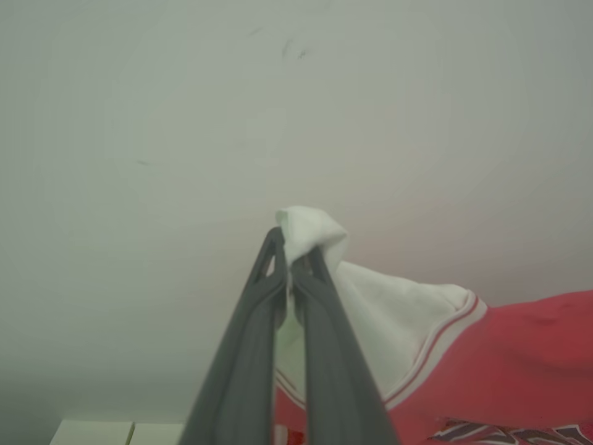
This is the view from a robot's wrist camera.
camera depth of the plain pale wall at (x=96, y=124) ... 9 in
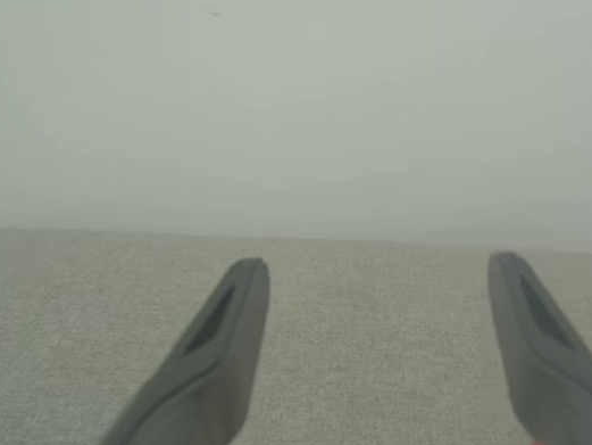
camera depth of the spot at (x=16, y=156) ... 27 in
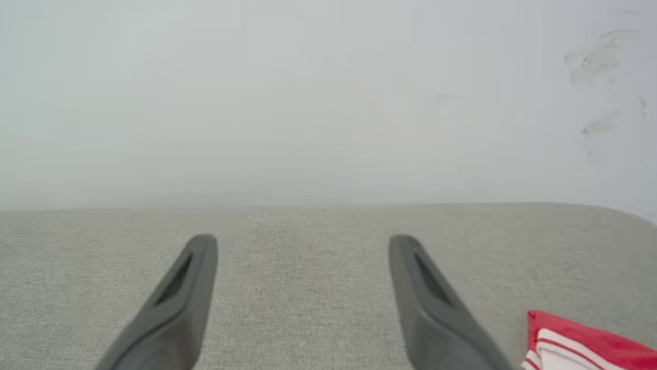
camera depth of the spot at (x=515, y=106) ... 24 in
